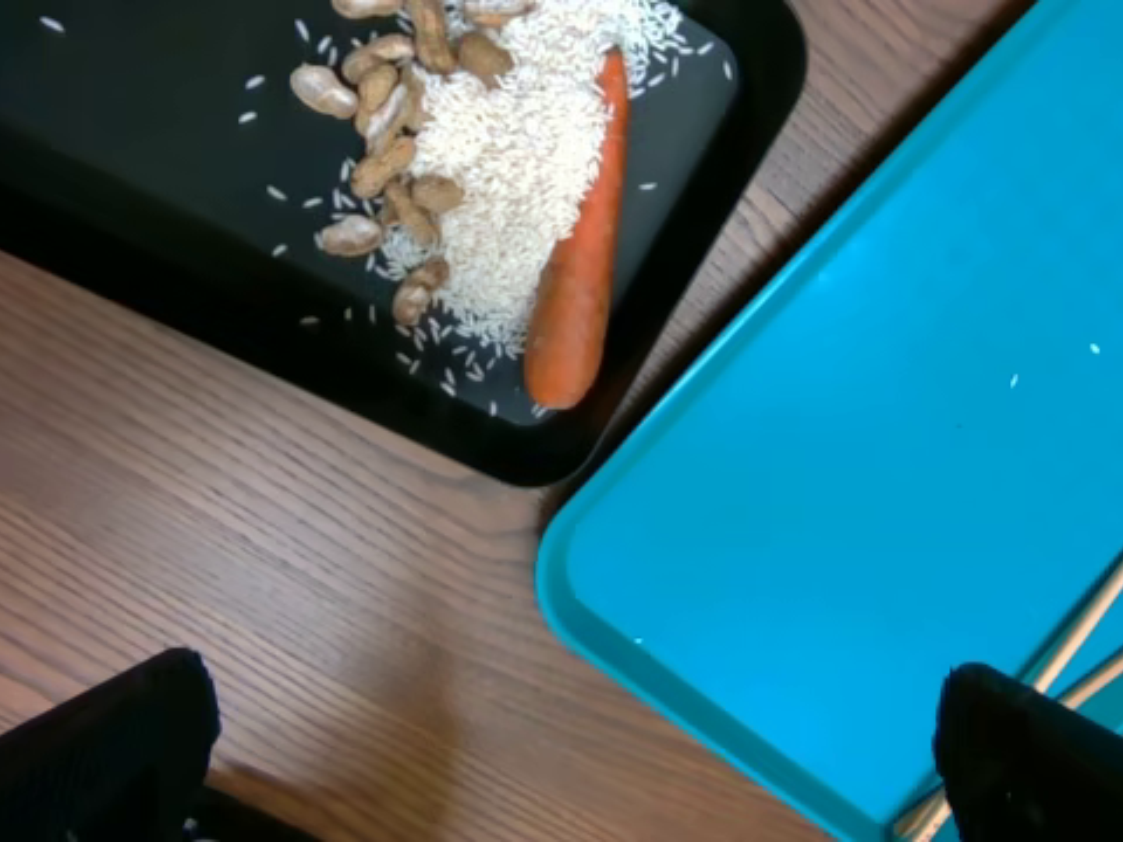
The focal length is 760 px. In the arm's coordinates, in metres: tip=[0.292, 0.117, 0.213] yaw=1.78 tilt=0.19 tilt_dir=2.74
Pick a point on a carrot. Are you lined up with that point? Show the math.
Carrot: pixel (572, 305)
Going straight down, the gripper lands at: (516, 347)
Offset right in the picture ≈ 0.019 m
Offset up in the picture ≈ 0.019 m
Picture right, in the arm's axes = (cos(yaw), sin(yaw)) = (cos(1.78), sin(1.78)) = (-0.208, 0.978)
Picture up, in the arm's axes = (-sin(yaw), cos(yaw)) = (-0.978, -0.208)
Move = offset right × picture right + offset up × picture up = 0.019 × (-0.208, 0.978) + 0.019 × (-0.978, -0.208) = (-0.023, 0.015) m
New position = tip + move = (0.292, 0.117) + (-0.023, 0.015) = (0.269, 0.132) m
Distance to move = √((-0.023)² + 0.015²) = 0.027 m
Lined up (within 0.02 m)? 0.027 ≥ 0.02, so no
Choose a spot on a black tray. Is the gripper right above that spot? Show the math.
Black tray: pixel (111, 185)
Going straight down, the gripper lands at: (516, 347)
Offset right in the picture ≈ -0.144 m
Offset up in the picture ≈ 0.060 m
Picture right, in the arm's axes = (cos(yaw), sin(yaw)) = (cos(1.78), sin(1.78)) = (-0.208, 0.978)
Picture up, in the arm's axes = (-sin(yaw), cos(yaw)) = (-0.978, -0.208)
Move = offset right × picture right + offset up × picture up = -0.144 × (-0.208, 0.978) + 0.060 × (-0.978, -0.208) = (-0.029, -0.153) m
New position = tip + move = (0.292, 0.117) + (-0.029, -0.153) = (0.263, -0.036) m
Distance to move = √((-0.029)² + (-0.153)²) = 0.156 m
Lined up (within 0.02 m)? 0.156 ≥ 0.02, so no
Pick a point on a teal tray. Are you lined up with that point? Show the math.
Teal tray: pixel (1025, 354)
Going straight down, the gripper lands at: (516, 347)
Offset right in the picture ≈ 0.216 m
Offset up in the picture ≈ -0.006 m
Picture right, in the arm's axes = (cos(yaw), sin(yaw)) = (cos(1.78), sin(1.78)) = (-0.208, 0.978)
Picture up, in the arm's axes = (-sin(yaw), cos(yaw)) = (-0.978, -0.208)
Move = offset right × picture right + offset up × picture up = 0.216 × (-0.208, 0.978) + (-0.006) × (-0.978, -0.208) = (-0.039, 0.212) m
New position = tip + move = (0.292, 0.117) + (-0.039, 0.212) = (0.253, 0.329) m
Distance to move = √((-0.039)² + 0.212²) = 0.216 m
Lined up (within 0.02 m)? 0.216 ≥ 0.02, so no
